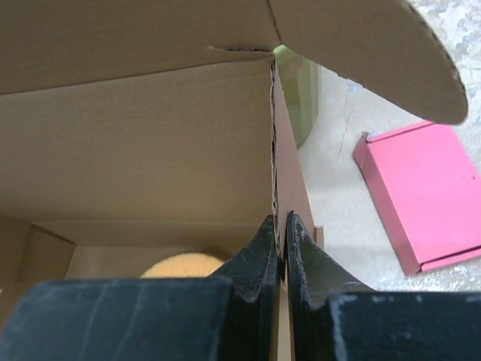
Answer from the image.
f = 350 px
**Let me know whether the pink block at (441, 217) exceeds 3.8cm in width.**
Yes

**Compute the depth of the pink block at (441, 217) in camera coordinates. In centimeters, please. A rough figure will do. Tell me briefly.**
Somewhere near 29cm.

